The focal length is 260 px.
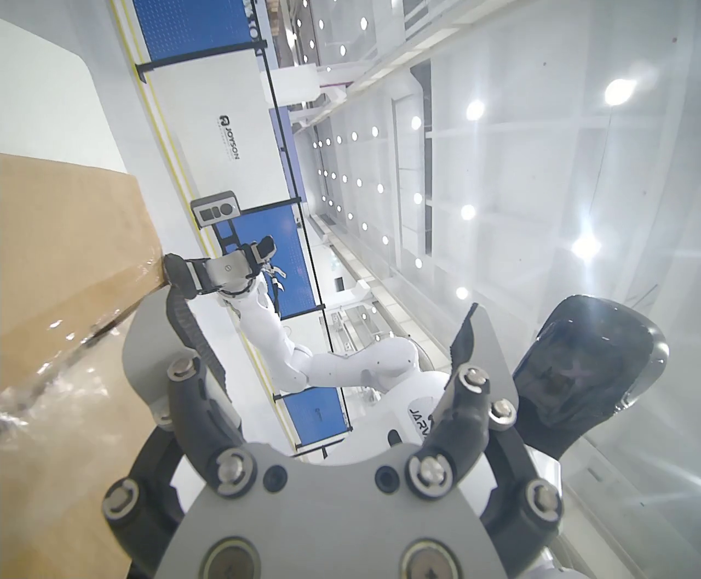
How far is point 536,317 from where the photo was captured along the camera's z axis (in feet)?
13.680

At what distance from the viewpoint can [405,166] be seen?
531.0cm

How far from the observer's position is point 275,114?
2.489 m

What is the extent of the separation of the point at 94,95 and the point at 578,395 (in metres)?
0.991

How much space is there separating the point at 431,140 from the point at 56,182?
557.9 cm

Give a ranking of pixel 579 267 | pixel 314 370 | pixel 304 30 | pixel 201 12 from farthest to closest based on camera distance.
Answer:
pixel 304 30 → pixel 579 267 → pixel 201 12 → pixel 314 370

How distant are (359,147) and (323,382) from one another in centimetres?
673.9

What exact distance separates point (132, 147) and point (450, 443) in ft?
8.561

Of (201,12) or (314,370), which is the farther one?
(201,12)

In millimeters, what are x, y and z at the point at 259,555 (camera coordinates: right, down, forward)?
(-14, 47, 44)

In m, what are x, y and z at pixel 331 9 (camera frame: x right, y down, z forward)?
(-0.070, -5.709, 4.879)

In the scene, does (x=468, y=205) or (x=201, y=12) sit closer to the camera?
(x=201, y=12)

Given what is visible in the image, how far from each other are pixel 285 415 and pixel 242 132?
12.152 ft

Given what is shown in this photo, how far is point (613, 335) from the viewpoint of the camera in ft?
1.151

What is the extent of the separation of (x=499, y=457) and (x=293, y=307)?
3369 millimetres

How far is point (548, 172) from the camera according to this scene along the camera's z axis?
3.386 m

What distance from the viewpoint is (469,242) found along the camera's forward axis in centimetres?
468.1

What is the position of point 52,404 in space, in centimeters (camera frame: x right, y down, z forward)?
(-14.2, 5.5, 12.0)

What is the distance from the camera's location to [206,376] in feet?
0.272

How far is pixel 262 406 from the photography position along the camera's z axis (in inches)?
132.18

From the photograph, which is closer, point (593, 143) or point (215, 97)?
point (215, 97)

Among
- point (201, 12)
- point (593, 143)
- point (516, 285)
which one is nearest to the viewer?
point (201, 12)

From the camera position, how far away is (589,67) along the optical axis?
2.646 meters
